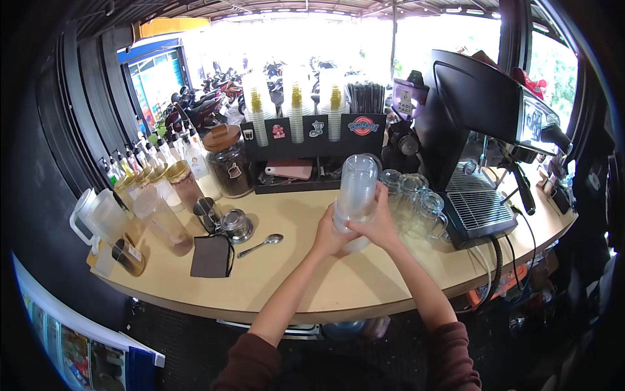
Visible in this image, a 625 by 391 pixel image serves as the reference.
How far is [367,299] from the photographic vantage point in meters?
0.401

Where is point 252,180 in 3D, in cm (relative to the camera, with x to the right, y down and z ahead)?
(-20.4, -6.7, 61.4)

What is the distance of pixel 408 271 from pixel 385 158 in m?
0.362

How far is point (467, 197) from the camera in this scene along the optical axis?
472mm

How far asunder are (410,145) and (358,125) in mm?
155

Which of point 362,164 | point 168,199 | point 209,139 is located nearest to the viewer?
point 362,164

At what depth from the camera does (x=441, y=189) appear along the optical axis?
47.9 cm

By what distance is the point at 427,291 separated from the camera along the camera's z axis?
11.76 inches

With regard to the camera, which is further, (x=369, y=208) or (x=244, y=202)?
(x=244, y=202)

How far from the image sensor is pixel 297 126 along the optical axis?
1.775 feet

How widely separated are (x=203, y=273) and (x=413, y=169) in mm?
661

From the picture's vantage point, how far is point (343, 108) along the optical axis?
0.512 m

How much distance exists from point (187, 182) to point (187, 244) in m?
0.194

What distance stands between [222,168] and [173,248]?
0.279 metres

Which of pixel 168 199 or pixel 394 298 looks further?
pixel 168 199

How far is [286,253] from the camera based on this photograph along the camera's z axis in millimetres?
493

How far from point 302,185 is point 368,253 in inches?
11.27

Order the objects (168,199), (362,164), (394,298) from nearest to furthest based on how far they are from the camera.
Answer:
(362,164) < (394,298) < (168,199)

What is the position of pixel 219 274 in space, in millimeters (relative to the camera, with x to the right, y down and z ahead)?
(-246, 184, 443)

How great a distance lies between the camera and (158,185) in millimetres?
499

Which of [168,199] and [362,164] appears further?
[168,199]

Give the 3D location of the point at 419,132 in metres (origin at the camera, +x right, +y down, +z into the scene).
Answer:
(0.320, -0.215, 0.534)

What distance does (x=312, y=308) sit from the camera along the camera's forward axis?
0.398m
